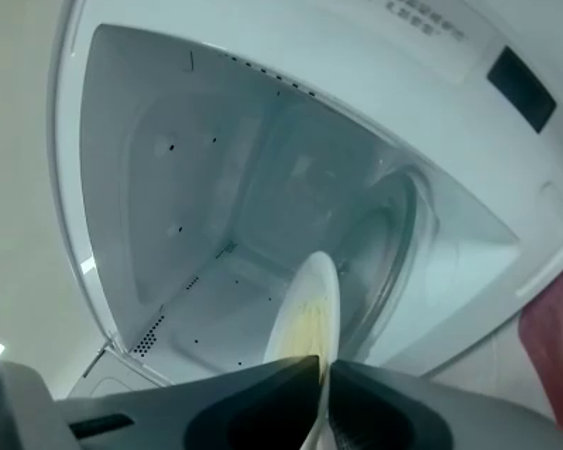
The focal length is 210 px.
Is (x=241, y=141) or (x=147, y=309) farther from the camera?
(x=241, y=141)

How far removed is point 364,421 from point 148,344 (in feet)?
0.807

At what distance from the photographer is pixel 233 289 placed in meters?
0.337

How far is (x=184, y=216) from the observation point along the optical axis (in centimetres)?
23.4

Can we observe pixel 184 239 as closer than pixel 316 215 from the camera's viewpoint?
Yes

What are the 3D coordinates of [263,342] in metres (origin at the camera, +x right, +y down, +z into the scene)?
(-0.031, 0.163, 0.277)

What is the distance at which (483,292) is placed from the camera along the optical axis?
48mm

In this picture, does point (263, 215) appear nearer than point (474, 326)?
No

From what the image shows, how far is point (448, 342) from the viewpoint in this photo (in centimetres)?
6.1

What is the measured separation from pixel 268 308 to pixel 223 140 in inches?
9.89

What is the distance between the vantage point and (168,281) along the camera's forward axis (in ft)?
0.778

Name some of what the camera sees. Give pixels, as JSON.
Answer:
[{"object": "plate", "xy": [308, 306]}]

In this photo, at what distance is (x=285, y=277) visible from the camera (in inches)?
15.26

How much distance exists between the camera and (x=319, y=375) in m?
0.090

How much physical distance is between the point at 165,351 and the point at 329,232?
27.8cm

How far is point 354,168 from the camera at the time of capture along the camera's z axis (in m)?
0.277

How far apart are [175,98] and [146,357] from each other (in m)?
0.252

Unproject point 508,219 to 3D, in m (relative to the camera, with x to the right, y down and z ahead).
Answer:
(0.060, -0.003, 0.038)
